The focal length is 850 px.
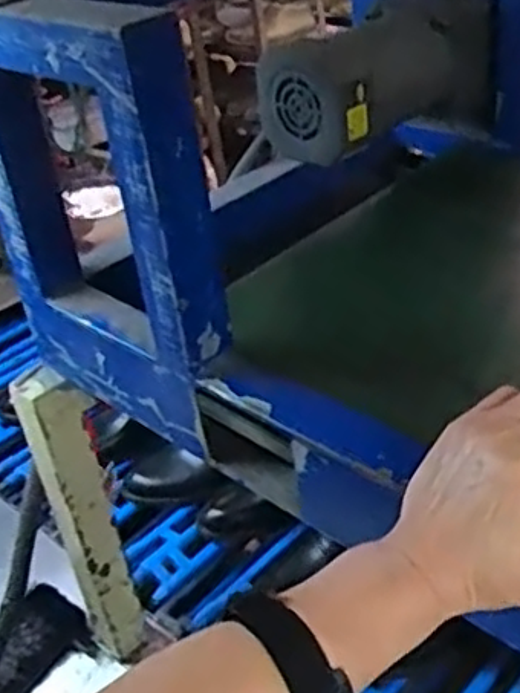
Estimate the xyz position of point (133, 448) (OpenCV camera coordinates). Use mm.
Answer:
(-170, 137, 1191)

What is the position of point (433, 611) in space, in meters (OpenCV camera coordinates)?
(0.080, 0.121, 0.400)

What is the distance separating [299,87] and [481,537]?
1.474 ft

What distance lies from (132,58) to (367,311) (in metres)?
0.30

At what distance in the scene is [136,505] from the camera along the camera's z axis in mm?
1130

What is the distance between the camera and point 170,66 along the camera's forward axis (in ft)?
1.62

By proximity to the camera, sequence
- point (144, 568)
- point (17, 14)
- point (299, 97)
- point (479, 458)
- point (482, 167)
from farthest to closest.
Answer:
1. point (144, 568)
2. point (482, 167)
3. point (299, 97)
4. point (17, 14)
5. point (479, 458)

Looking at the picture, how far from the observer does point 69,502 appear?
30.63 inches

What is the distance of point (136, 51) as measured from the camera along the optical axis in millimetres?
472

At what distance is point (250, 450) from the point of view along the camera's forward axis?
0.60 meters

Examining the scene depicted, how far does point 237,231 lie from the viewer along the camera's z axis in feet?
2.66

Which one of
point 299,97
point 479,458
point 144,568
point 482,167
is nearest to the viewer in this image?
point 479,458

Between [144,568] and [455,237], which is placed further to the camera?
[144,568]

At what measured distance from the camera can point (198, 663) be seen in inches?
14.03

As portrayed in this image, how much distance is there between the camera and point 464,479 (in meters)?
0.42

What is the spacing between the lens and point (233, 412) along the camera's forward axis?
569mm

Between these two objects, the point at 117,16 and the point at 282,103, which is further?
the point at 282,103

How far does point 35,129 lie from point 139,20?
0.629ft

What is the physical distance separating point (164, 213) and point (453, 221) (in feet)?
1.10

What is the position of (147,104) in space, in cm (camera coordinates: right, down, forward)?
(-6.5, -13.9, 48.5)

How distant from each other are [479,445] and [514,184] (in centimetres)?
44.5

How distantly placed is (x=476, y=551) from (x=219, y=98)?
2.12 meters

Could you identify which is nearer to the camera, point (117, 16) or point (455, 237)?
point (117, 16)
